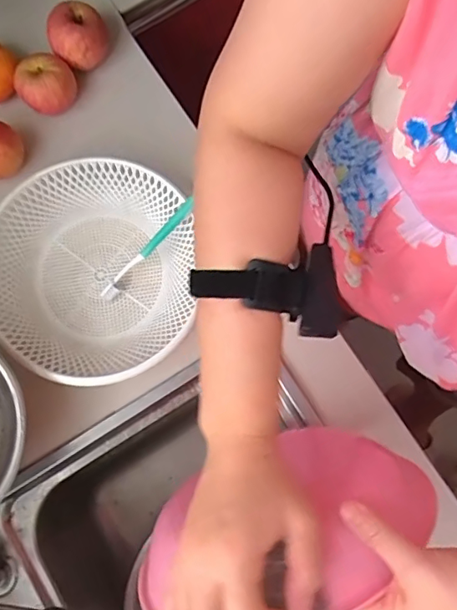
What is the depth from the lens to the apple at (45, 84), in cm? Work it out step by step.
Edges: (14, 85), (78, 85)
Physical size across the line of sight ~ 8.1 cm
Apparent size = 78 - 14 = 64 px
Focal length ~ 510 px
Depth = focal length * physical size / apparent size = 510 * 8.1 / 64 = 64.5 cm
